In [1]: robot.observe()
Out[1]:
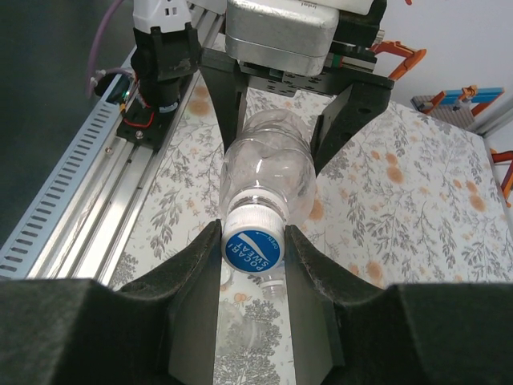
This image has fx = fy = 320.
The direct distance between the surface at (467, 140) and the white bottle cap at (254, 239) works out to 32.9 inches.
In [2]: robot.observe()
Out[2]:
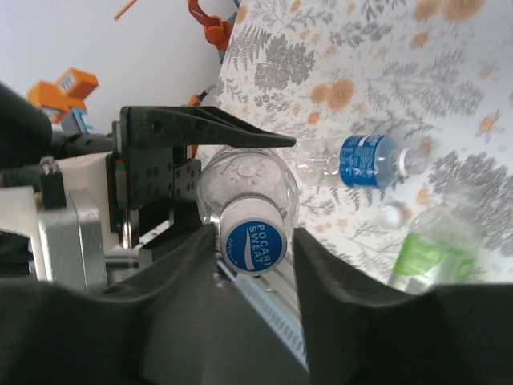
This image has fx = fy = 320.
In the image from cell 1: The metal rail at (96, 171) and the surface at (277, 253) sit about 15.7 inches from each other.
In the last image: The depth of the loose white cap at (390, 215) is 15.2 inches.
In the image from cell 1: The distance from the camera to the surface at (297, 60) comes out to 4.9 inches.
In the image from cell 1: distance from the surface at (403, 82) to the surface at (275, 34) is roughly 31.1 inches
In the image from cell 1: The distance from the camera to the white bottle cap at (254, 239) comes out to 5.3 inches.
